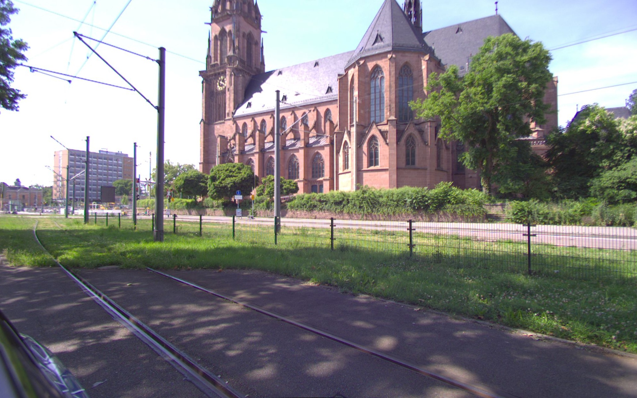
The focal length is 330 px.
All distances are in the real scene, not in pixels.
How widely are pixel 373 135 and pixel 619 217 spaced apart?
80.2ft

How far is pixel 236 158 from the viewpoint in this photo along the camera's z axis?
65.0m

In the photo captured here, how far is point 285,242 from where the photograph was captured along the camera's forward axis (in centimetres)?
1347

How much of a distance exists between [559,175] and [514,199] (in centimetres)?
546

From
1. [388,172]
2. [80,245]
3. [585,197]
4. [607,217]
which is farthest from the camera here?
[388,172]

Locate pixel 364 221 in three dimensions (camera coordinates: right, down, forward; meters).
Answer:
(5.32, 2.42, 34.67)

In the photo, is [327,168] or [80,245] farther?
[327,168]

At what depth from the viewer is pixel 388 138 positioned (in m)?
39.9

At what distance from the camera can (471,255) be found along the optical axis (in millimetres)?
8638

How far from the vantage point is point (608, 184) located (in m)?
25.9

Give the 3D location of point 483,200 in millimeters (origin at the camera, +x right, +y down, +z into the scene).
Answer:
(14587, 222, 28443)

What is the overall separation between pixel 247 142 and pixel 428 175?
42142mm

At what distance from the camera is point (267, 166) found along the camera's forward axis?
6283 centimetres

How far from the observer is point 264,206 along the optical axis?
149 ft

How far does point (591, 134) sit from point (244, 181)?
3918 centimetres

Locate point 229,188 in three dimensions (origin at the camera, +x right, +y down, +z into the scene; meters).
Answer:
(-12.03, -1.33, 47.28)

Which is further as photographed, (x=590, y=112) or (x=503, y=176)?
(x=503, y=176)

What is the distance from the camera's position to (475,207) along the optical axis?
92.8 ft

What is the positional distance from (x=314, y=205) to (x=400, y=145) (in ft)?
41.6

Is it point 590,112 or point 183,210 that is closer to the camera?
point 590,112

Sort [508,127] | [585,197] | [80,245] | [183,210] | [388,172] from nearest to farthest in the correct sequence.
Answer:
[80,245], [585,197], [508,127], [388,172], [183,210]

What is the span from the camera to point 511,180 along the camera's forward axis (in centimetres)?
3017

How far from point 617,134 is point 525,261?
29.3 metres
